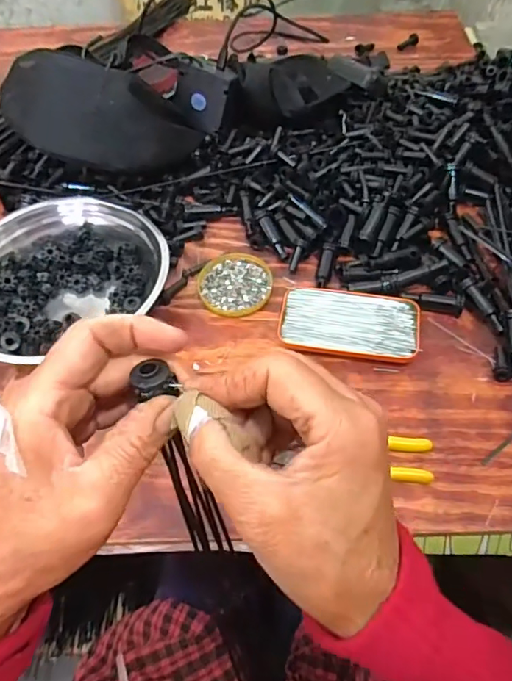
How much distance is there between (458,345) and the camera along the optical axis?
1.782ft

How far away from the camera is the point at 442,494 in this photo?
18.02 inches

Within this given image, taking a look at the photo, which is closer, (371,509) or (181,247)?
(371,509)

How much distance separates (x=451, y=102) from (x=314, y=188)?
0.270 metres

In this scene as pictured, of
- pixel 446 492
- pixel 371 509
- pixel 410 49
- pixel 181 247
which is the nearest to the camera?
pixel 371 509

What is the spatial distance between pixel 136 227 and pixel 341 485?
449 mm

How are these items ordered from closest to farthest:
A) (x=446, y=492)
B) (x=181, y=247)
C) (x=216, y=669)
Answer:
(x=446, y=492), (x=216, y=669), (x=181, y=247)

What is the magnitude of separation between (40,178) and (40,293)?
0.618 ft

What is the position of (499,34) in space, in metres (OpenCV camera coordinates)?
(0.439, -0.552, 0.889)

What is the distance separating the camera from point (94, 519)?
21.3 centimetres

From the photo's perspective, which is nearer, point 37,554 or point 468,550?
point 37,554

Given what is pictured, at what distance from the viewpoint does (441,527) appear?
44.6 cm

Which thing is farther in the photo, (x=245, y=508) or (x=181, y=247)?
(x=181, y=247)

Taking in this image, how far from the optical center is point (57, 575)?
0.217 metres

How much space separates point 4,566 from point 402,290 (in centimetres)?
46.3

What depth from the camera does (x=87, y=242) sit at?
617 millimetres

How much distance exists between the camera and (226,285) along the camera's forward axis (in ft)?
1.953

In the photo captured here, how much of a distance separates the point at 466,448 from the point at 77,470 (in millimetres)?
376

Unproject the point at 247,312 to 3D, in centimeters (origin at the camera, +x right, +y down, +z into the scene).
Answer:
(-0.9, -3.2, 57.3)

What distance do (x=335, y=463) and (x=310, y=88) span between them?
0.640m

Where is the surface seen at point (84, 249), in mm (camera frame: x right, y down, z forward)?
(-204, -109, 613)

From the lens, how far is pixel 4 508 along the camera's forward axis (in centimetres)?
21.3

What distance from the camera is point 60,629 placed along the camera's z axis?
1.055 m
